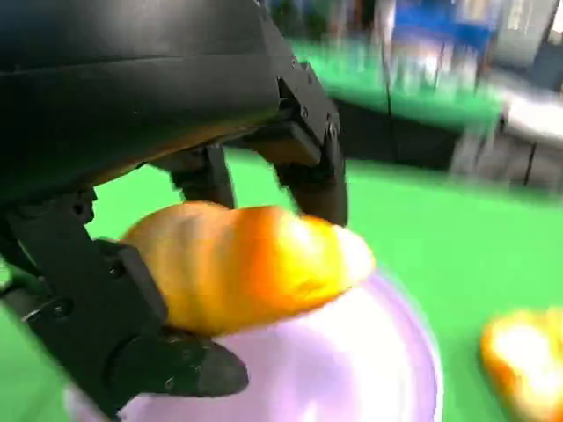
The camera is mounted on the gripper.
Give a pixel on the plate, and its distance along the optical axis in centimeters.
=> column 352, row 360, 20.3 cm
